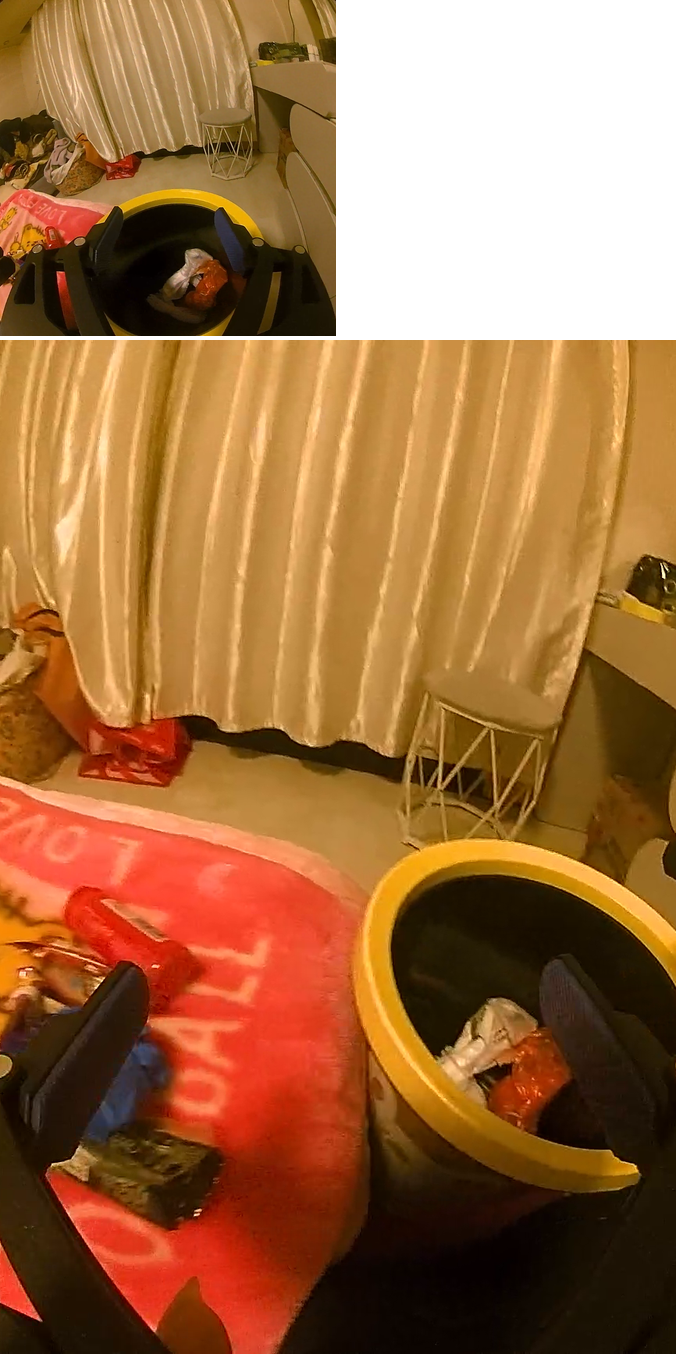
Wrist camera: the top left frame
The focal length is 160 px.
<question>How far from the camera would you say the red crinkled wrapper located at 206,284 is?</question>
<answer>261 millimeters.</answer>
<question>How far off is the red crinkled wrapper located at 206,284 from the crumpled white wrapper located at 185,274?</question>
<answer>Approximately 58 millimeters.</answer>
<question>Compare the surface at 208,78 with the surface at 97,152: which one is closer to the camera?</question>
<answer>Going with the surface at 208,78.</answer>
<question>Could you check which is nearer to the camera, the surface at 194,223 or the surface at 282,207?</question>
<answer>Going with the surface at 194,223.</answer>
